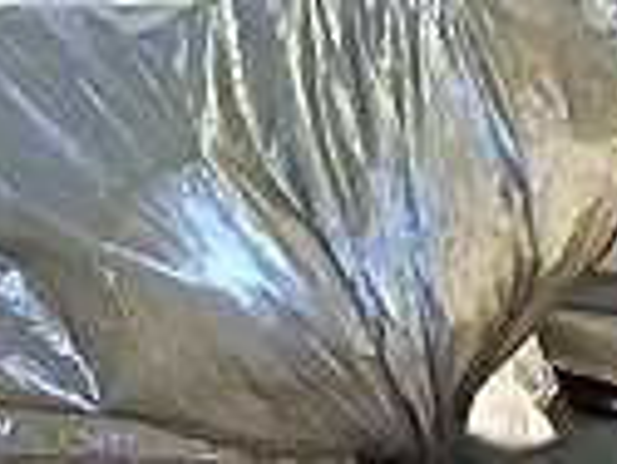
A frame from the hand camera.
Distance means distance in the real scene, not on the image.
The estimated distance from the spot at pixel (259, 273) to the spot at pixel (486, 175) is 3 in.
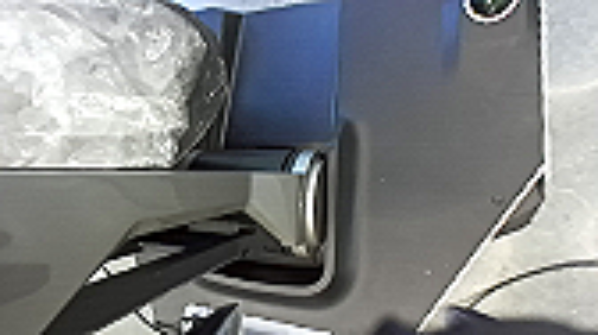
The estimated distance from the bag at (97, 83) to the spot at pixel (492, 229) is 15 in.
